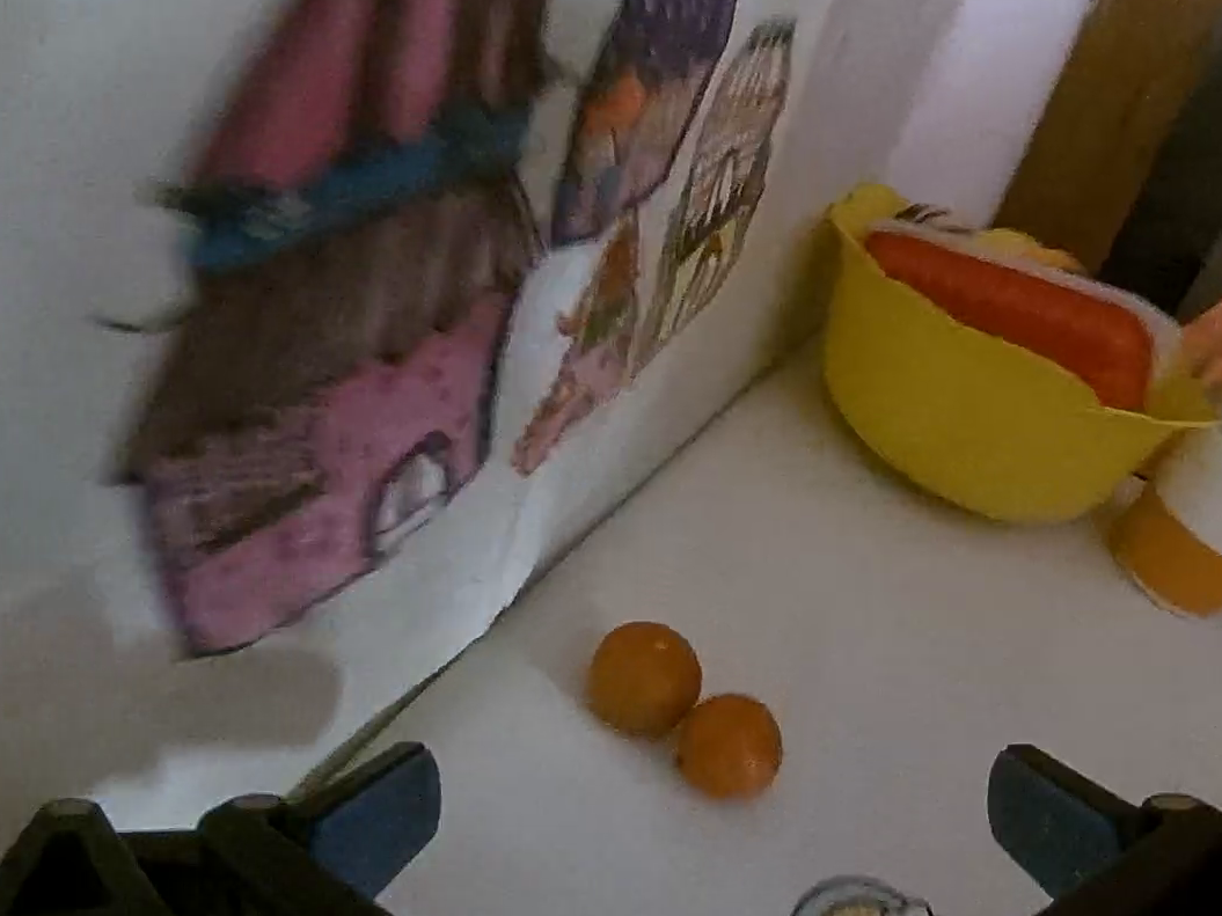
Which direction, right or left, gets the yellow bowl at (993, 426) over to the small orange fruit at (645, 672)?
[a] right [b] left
[b]
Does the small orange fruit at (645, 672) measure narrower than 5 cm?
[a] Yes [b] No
[a]
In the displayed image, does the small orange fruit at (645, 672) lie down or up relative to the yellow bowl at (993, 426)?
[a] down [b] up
[a]
